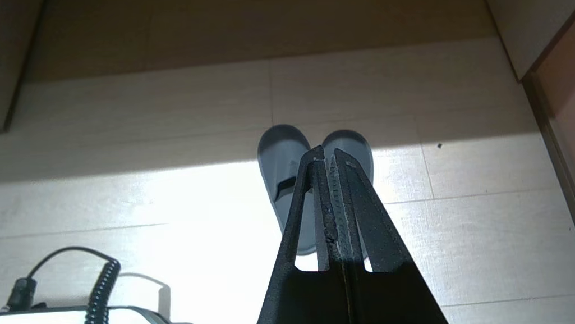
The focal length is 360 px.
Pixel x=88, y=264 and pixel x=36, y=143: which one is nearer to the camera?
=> The closer one is pixel x=88, y=264.
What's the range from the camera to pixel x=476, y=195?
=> About 68.4 cm.
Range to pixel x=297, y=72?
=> Somewhere near 84.7 cm.
